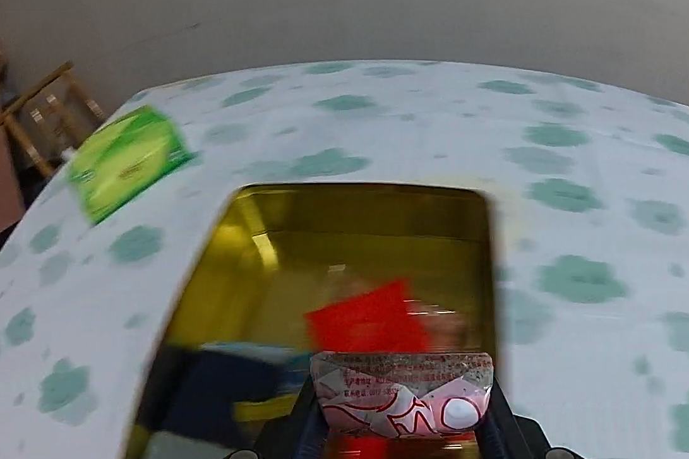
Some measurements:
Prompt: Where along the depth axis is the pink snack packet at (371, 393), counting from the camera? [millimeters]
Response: about 102 millimeters

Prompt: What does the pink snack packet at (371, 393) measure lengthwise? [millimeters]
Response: about 47 millimeters

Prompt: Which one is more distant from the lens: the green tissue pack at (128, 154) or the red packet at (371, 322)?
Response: the green tissue pack

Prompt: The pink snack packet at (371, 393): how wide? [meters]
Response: about 0.024 meters

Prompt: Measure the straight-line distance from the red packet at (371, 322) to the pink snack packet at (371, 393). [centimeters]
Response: about 9.1 centimeters

